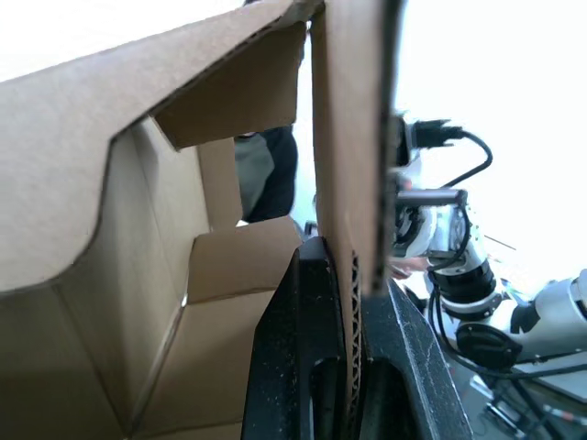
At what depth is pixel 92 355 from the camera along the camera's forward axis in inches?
3.84

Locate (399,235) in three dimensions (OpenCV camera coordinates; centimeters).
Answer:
(8.2, 1.3, 28.2)

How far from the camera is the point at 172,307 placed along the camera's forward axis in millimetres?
164

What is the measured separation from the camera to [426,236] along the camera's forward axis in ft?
0.933

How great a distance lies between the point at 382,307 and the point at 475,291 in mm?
351

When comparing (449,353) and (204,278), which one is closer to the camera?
(204,278)

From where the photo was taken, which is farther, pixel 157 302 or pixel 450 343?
pixel 450 343

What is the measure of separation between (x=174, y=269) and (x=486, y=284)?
0.321 metres

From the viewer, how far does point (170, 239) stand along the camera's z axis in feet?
0.564

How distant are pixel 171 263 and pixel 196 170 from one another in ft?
0.345

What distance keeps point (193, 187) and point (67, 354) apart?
6.14 inches

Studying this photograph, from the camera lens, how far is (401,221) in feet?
0.894

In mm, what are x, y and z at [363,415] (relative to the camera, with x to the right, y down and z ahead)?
(12, 34, 61)

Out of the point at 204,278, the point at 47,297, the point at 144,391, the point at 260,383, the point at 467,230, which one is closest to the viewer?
the point at 260,383

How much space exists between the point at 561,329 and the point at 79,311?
392 millimetres

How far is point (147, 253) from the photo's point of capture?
0.140 m

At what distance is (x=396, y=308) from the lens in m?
0.069

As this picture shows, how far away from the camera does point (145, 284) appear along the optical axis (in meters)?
0.134

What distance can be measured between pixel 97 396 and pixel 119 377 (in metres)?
0.010

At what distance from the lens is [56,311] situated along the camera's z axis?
8.8cm

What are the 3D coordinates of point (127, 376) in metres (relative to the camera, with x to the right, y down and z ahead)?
(-0.052, 0.049, 0.112)

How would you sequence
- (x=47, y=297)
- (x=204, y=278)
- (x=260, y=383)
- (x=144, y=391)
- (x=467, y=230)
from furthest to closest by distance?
(x=467, y=230) → (x=204, y=278) → (x=144, y=391) → (x=47, y=297) → (x=260, y=383)

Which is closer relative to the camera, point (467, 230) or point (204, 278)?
point (204, 278)
